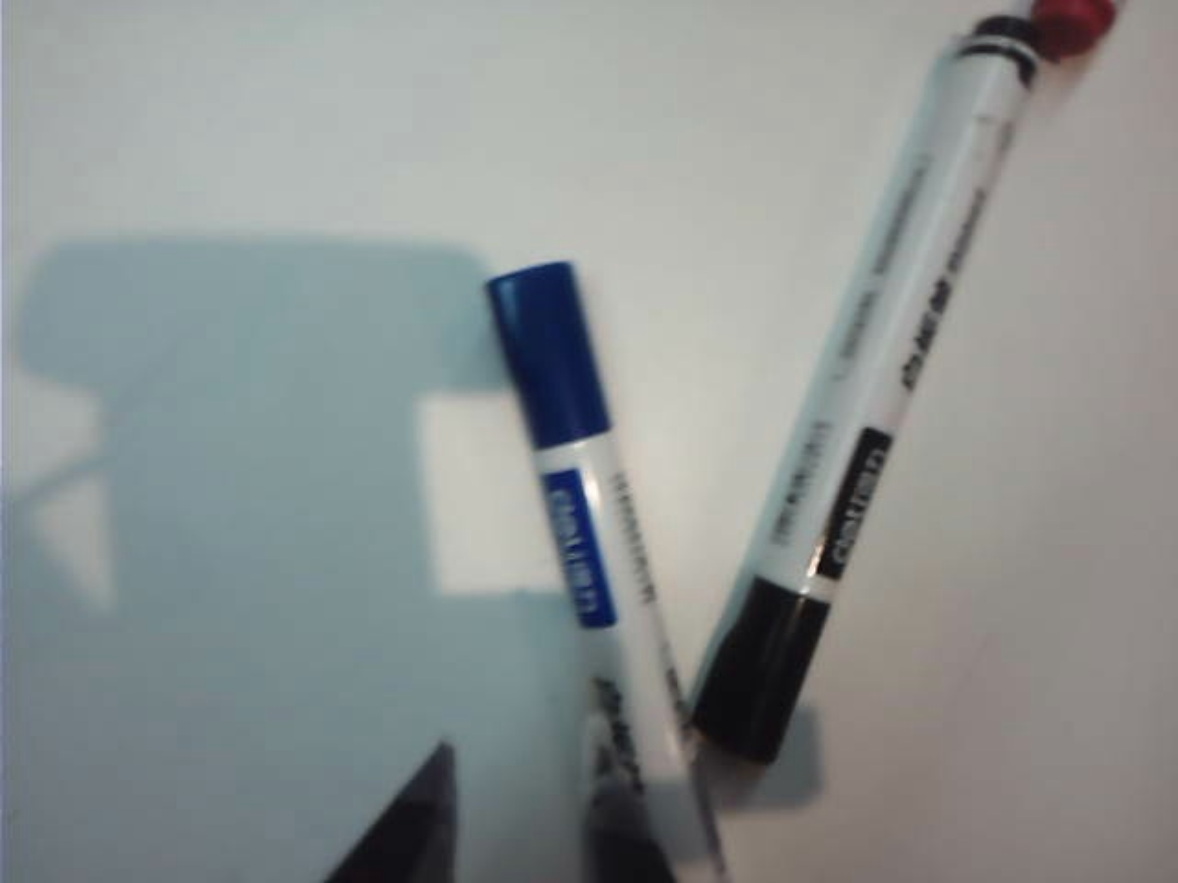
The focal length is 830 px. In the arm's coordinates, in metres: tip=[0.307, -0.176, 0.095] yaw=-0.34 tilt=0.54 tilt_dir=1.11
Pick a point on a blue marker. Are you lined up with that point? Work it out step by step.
Blue marker: pixel (635, 694)
Spot straight below the gripper: (529, 650)
Error right in the picture ≈ 0.019 m
Error up in the picture ≈ -0.006 m
Picture right, in the arm's axes = (cos(yaw), sin(yaw)) = (cos(-0.34), sin(-0.34)) = (0.943, -0.333)
Picture up, in the arm's axes = (-sin(yaw), cos(yaw)) = (0.333, 0.943)
Move = error right · picture right + error up · picture up = 0.019 · (0.943, -0.333) + (-0.006) · (0.333, 0.943) = (0.016, -0.012) m
Target = tip + move = (0.307, -0.176) + (0.016, -0.012) = (0.323, -0.188) m
Distance to move = √(0.016² + (-0.012)²) = 0.02000 m
Lined up (within 0.02 m)? 0.02000 ≥ 0.02, so no
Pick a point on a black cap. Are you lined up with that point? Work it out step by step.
Black cap: pixel (755, 679)
Spot straight below the gripper: (529, 650)
Error right in the picture ≈ 0.041 m
Error up in the picture ≈ -0.002 m
Picture right, in the arm's axes = (cos(yaw), sin(yaw)) = (cos(-0.34), sin(-0.34)) = (0.943, -0.333)
Picture up, in the arm's axes = (-sin(yaw), cos(yaw)) = (0.333, 0.943)
Move = error right · picture right + error up · picture up = 0.041 · (0.943, -0.333) + (-0.002) · (0.333, 0.943) = (0.038, -0.016) m
Target = tip + move = (0.307, -0.176) + (0.038, -0.016) = (0.345, -0.192) m
Distance to move = √(0.038² + (-0.016)²) = 0.041 m
Lined up (within 0.02 m)? 0.041 ≥ 0.02, so no
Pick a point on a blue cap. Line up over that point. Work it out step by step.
Blue cap: pixel (534, 302)
Spot straight below the gripper: (529, 650)
Error right in the picture ≈ -0.001 m
Error up in the picture ≈ 0.064 m
Picture right, in the arm's axes = (cos(yaw), sin(yaw)) = (cos(-0.34), sin(-0.34)) = (0.943, -0.333)
Picture up, in the arm's axes = (-sin(yaw), cos(yaw)) = (0.333, 0.943)
Move = error right · picture right + error up · picture up = -0.001 · (0.943, -0.333) + 0.064 · (0.333, 0.943) = (0.020, 0.061) m
Target = tip + move = (0.307, -0.176) + (0.020, 0.061) = (0.327, -0.115) m
Distance to move = √(0.020² + 0.061²) = 0.064 m
Lined up to begin with (within 0.02 m)? 0.064 ≥ 0.02, so no
